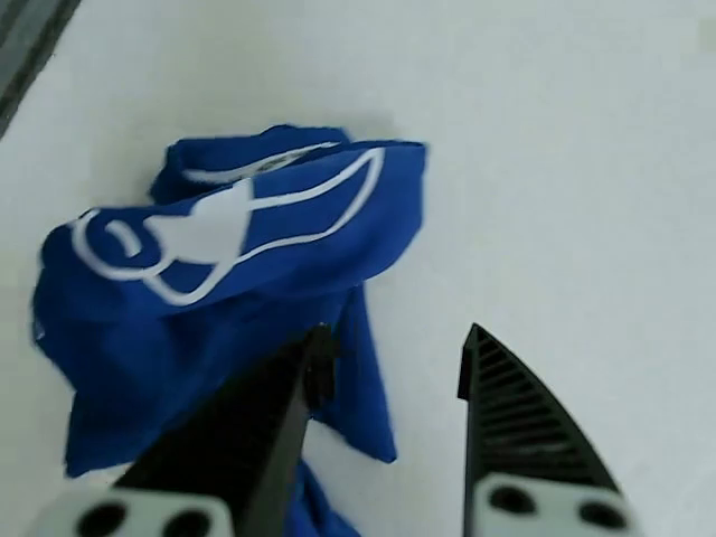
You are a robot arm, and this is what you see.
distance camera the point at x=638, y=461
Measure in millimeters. 210 mm
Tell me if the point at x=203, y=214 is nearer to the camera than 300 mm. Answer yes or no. yes
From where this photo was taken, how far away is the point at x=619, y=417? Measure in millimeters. 213 mm
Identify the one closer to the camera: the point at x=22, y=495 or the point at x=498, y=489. the point at x=498, y=489
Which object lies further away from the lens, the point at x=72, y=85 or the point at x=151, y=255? the point at x=72, y=85
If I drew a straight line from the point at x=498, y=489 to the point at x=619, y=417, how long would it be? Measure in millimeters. 166 mm
